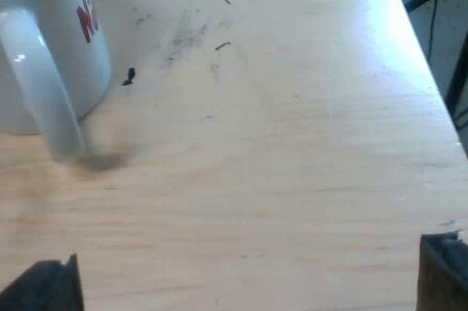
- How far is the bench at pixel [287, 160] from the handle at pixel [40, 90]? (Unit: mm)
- It comes to 125 mm.
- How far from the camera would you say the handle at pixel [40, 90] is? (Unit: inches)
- I'd say 10.7 in.
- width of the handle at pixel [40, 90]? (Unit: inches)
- Approximately 0.7 in.
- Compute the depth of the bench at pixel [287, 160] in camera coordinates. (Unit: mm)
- About 330 mm from the camera.
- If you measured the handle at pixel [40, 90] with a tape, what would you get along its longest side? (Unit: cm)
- 7.0 cm, roughly.
